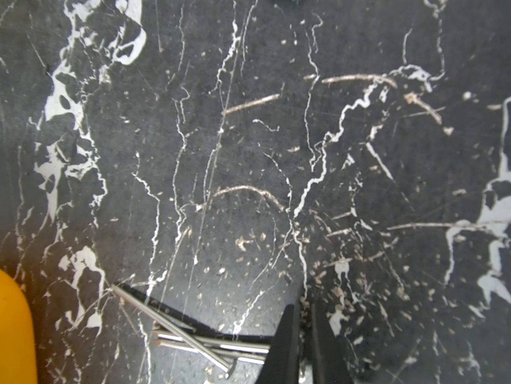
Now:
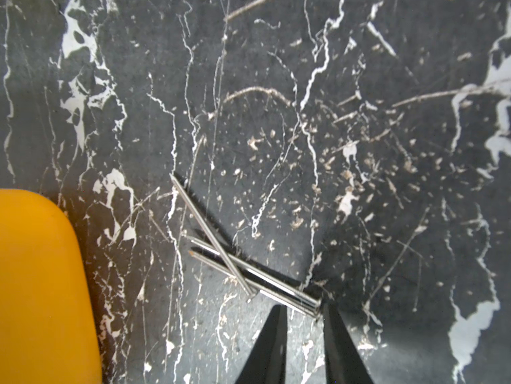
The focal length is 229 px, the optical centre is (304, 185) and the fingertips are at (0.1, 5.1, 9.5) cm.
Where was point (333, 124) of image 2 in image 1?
[327, 237]
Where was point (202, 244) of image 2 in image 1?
[175, 344]
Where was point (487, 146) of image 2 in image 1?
[479, 284]
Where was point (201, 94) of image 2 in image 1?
[191, 183]
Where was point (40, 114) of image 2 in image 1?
[10, 174]
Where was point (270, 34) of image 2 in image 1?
[268, 136]
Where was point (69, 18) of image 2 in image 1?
[56, 82]
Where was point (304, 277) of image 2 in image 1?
out of view
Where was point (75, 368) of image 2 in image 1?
out of view
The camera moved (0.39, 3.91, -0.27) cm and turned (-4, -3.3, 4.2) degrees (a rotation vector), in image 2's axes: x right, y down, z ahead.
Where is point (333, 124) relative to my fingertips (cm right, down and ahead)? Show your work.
In image 1: (327, 237)
Lens distortion: small
Corrected for the turn = (327, 237) rotated by (4, 3.3, -4.2) degrees = (343, 218)
Disparity in y = 218 - 124 = 94 px
Pixels from centre = 218 - 185 = 33 px
Depth = (focal length * move down - pixels from centre * move ahead) / disparity = (229 * 3.91 - 33 * (-0.27)) / 94 = (895.39 - (-8.91)) / 94 = 904.3 / 94 = 9.6 cm
Right of the camera ~ 1.2 cm
Down from the camera ~ -2.4 cm
Offset = (right, down, depth) - fingertips = (1.2, -2.4, 9.6) - (0.1, 5.1, 9.5) = (1.1, -7.5, 0.1) cm
Is that point where the fingertips would close? no
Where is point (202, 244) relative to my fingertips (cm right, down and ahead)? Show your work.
In image 1: (175, 344)
Lens distortion: small
Corrected for the turn = (175, 344) rotated by (4, 3.3, -4.2) degrees = (207, 325)
Disparity in y = 325 - 244 = 81 px
Pixels from centre = 325 - 185 = 140 px
Depth = (focal length * move down - pixels from centre * move ahead) / disparity = (229 * 3.91 - 140 * (-0.27)) / 81 = (895.39 - (-37.8)) / 81 = 933.19 / 81 = 11.5 cm
Right of the camera ~ -5.2 cm
Down from the camera ~ 2.8 cm
Offset = (right, down, depth) - fingertips = (-5.2, 2.8, 11.5) - (0.1, 5.1, 9.5) = (-5.3, -2.3, 2.0) cm
Is that point where the fingertips would close? no
